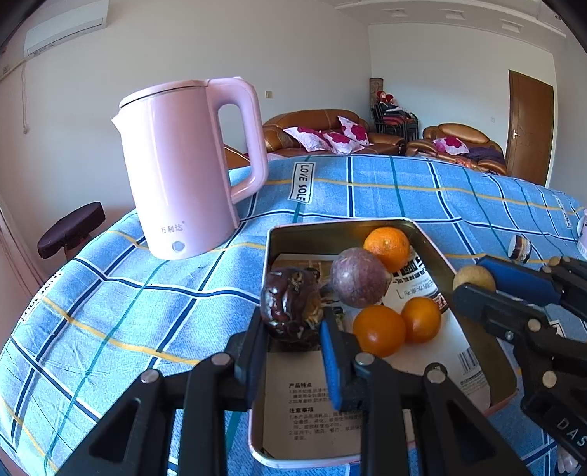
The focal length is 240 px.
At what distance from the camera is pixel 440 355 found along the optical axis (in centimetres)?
13.6

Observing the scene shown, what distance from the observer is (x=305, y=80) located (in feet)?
8.589

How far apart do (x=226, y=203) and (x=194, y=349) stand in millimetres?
195

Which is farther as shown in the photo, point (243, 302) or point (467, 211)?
point (467, 211)

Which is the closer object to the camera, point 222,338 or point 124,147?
point 222,338

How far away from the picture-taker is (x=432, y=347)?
0.142 m

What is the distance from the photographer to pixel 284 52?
225.2cm

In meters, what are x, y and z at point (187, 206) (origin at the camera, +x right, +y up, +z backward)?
(-0.123, 0.038, -0.257)

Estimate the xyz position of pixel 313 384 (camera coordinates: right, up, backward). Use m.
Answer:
(0.013, -0.096, -0.134)

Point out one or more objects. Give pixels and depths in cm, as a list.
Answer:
- metal tray (277,241): 23.6 cm
- purple passion fruit (358,278): 16.5 cm
- dark wrinkled fruit (292,309): 10.0 cm
- pink kettle (183,168): 24.2 cm

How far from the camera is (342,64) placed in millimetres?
2957

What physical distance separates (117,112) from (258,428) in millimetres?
2233

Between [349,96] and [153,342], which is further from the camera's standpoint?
[349,96]

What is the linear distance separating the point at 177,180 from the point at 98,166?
6.300 feet

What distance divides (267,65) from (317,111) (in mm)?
874

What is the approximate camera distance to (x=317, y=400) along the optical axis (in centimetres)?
12.4

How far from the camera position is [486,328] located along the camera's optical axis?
0.074 metres

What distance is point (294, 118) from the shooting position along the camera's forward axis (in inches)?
96.53
